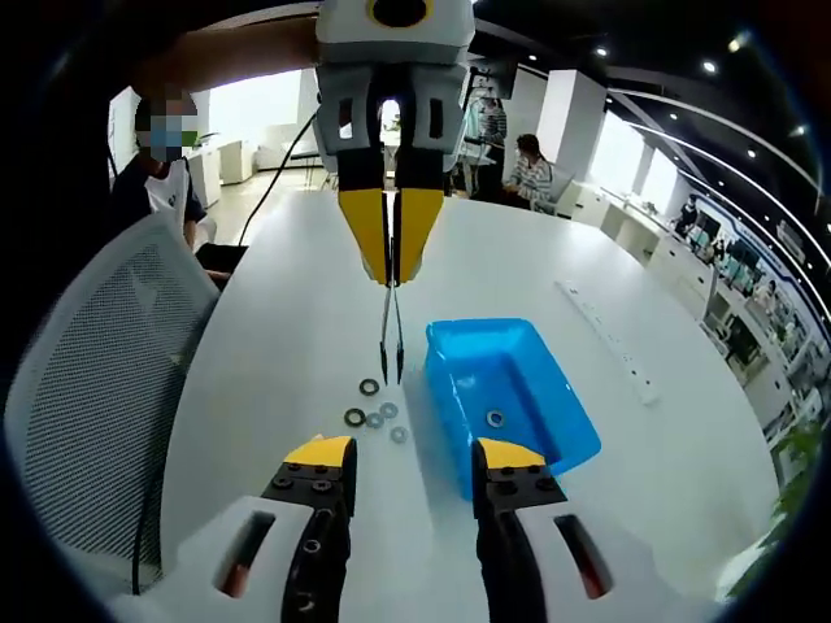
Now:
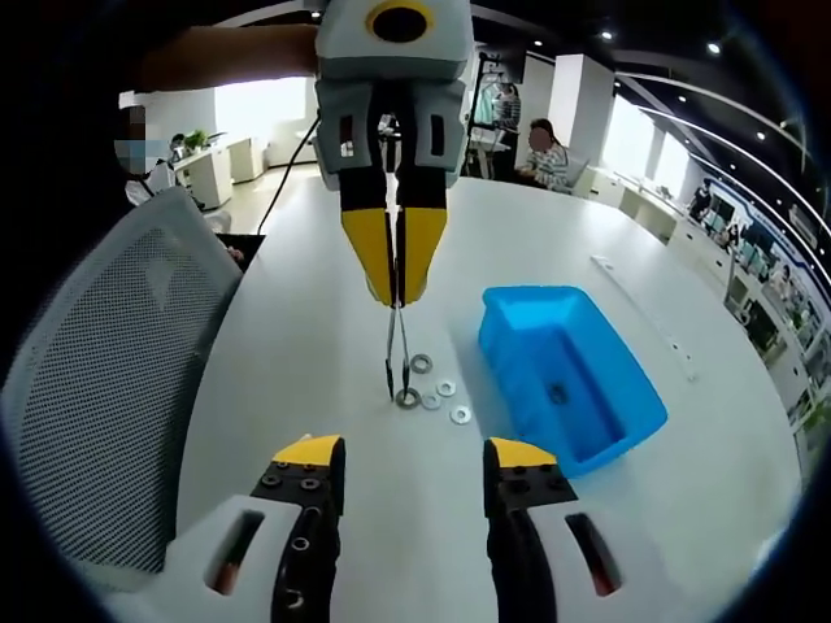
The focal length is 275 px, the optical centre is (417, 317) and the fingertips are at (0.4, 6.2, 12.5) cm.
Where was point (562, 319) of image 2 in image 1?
[510, 348]
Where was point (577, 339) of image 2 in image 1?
[522, 367]
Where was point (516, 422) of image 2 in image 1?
[450, 445]
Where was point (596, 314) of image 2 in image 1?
[540, 345]
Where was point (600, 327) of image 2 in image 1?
[543, 357]
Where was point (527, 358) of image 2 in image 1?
[469, 387]
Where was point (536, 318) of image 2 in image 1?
[483, 348]
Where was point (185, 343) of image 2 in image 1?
[167, 361]
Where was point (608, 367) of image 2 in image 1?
[548, 397]
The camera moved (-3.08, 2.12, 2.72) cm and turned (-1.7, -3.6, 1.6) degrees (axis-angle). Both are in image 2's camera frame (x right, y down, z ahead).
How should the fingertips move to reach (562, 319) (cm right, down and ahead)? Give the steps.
In image 1: (510, 348)
Lens distortion: too large to triangulate
Depth ≈ 26.9 cm
Right of the camera ≈ 15.8 cm
Down from the camera ≈ 0.3 cm
From the fingertips = (right, down, depth) − fingertips = (15.8, 0.3, 26.9) − (0.4, 6.2, 12.5) = (15.4, -5.9, 14.4) cm
Would closing now pinch that exact spot? no
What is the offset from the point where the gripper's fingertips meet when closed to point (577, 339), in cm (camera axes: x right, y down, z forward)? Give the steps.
In image 1: (522, 367)
Lens distortion: too large to triangulate
Depth ≈ 25.4 cm
Right of the camera ≈ 16.8 cm
Down from the camera ≈ 2.3 cm
From the fingertips = (right, down, depth) − fingertips = (16.8, 2.3, 25.4) − (0.4, 6.2, 12.5) = (16.4, -3.9, 12.9) cm
Would closing now pinch that exact spot? no
